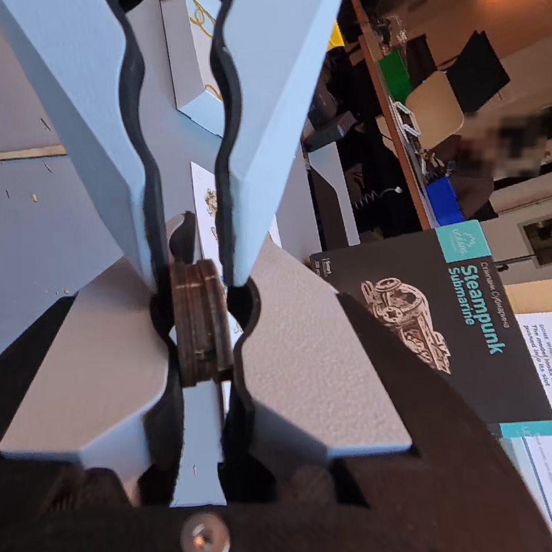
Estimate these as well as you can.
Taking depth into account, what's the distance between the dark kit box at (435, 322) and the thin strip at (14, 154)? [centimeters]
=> ~38.1 cm
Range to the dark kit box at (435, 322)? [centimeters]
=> ~42.8 cm
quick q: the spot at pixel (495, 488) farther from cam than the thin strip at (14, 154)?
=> no
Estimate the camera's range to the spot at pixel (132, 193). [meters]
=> ~0.074 m
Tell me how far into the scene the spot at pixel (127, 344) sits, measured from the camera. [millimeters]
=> ~80 mm
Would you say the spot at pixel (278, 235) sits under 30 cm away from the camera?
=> no
